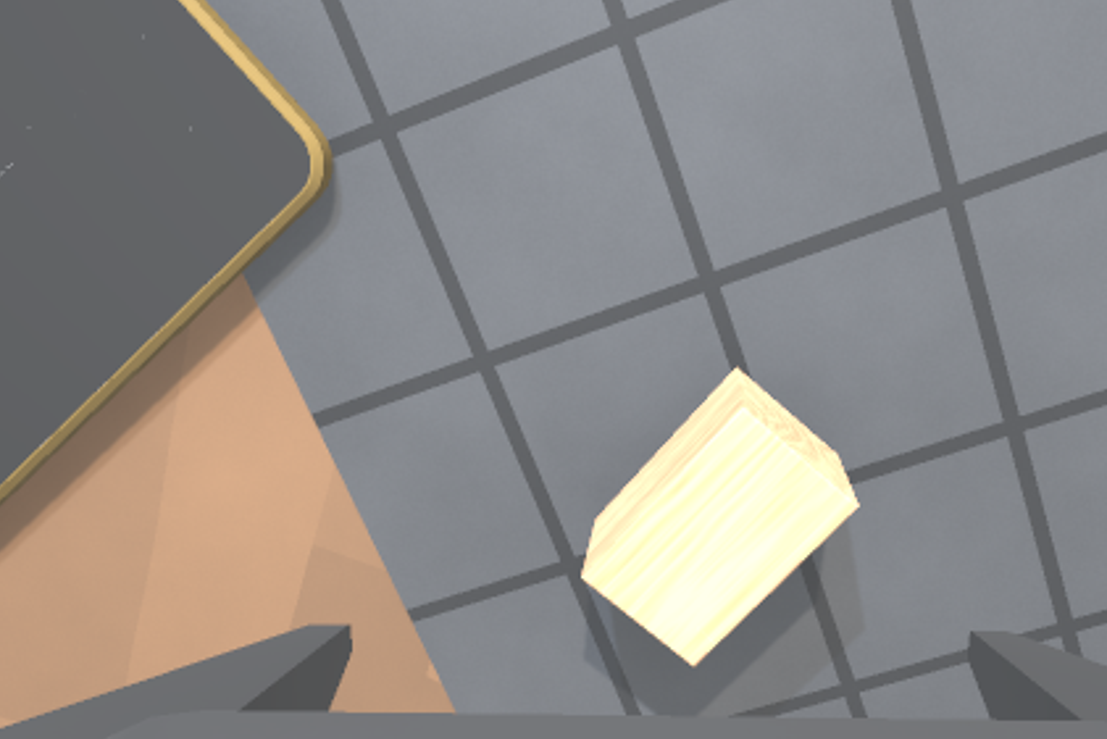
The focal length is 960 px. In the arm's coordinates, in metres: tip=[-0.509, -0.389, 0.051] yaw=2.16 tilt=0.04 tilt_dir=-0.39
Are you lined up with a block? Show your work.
Block: at (716, 519)
Where the gripper would land: (666, 532)
Gap right in the picture ~ 0.009 m
Gap up in the picture ~ 0.003 m
Picture right, in the arm's axes = (cos(yaw), sin(yaw)) = (cos(2.16), sin(2.16)) = (-0.556, 0.831)
Picture up, in the arm's axes = (-sin(yaw), cos(yaw)) = (-0.831, -0.556)
Move = gap right * picture right + gap up * picture up = 0.009 * (-0.556, 0.831) + 0.003 * (-0.831, -0.556) = (-0.007, 0.006) m
Target = tip + move = (-0.509, -0.389) + (-0.007, 0.006) = (-0.516, -0.383) m
Distance to move = sqrt((-0.007)**2 + 0.006**2) = 0.009 m
Lined up (within 0.02 m)? 0.009 < 0.02, so yes
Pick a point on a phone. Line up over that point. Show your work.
Phone: at (30, 222)
Where the gripper would land: (666, 532)
Gap right in the picture ~ -0.130 m
Gap up in the picture ~ 0.056 m
Picture right, in the arm's axes = (cos(yaw), sin(yaw)) = (cos(2.16), sin(2.16)) = (-0.556, 0.831)
Picture up, in the arm's axes = (-sin(yaw), cos(yaw)) = (-0.831, -0.556)
Move = gap right * picture right + gap up * picture up = -0.130 * (-0.556, 0.831) + 0.056 * (-0.831, -0.556) = (0.026, -0.139) m
Target = tip + move = (-0.509, -0.389) + (0.026, -0.139) = (-0.483, -0.528) m
Distance to move = sqrt(0.026**2 + (-0.139)**2) = 0.141 m
Lined up already (within 0.02 m)? 0.141 >= 0.02, so no
